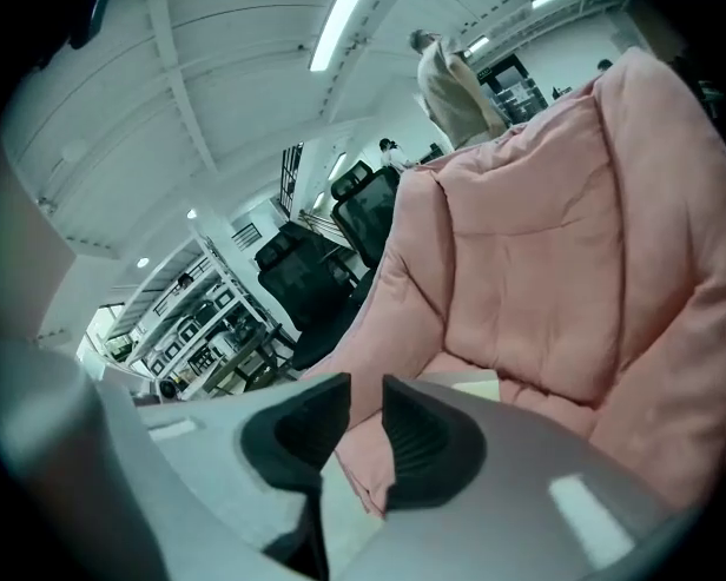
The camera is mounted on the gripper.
Operator: Give me the range from the camera to pixel (x=344, y=337).
Robot: 45.6 centimetres.
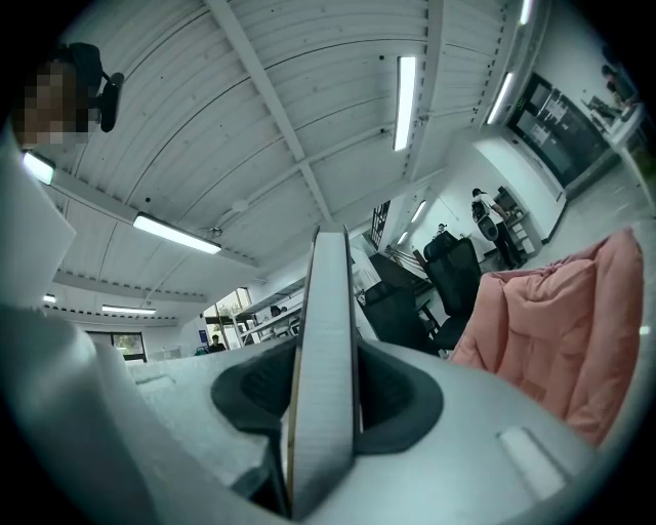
Operator: Give me the range from the camera to pixel (x=403, y=149).
Robot: 243.7 centimetres.
